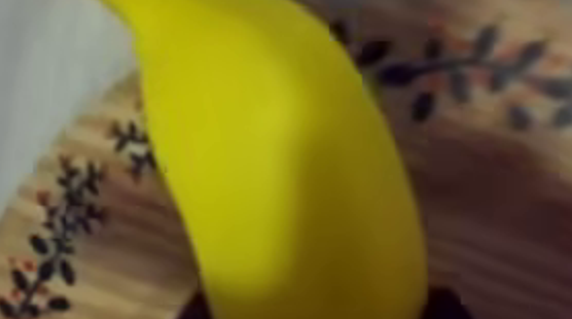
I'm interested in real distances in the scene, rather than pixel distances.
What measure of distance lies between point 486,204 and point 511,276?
19 mm

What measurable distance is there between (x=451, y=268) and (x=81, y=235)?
0.101m

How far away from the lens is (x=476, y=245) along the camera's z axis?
0.190 m

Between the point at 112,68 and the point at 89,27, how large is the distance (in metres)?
0.014

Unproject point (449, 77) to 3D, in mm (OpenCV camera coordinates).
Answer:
(38, -19, 182)

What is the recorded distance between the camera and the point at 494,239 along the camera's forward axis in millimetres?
188

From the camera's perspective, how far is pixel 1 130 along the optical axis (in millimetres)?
233

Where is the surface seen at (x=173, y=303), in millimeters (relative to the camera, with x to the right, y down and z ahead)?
(-31, 39, 216)

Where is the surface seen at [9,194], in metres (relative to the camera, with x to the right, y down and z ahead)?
(-0.085, 0.010, 0.234)

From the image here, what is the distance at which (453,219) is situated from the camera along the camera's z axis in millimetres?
190

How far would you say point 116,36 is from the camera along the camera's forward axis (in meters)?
0.217

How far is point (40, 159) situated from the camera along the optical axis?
0.219m

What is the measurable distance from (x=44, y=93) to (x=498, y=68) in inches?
5.07

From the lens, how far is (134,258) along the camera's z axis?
0.708 feet

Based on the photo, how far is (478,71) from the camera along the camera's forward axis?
180 millimetres

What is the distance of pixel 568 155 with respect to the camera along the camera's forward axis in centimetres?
17.8
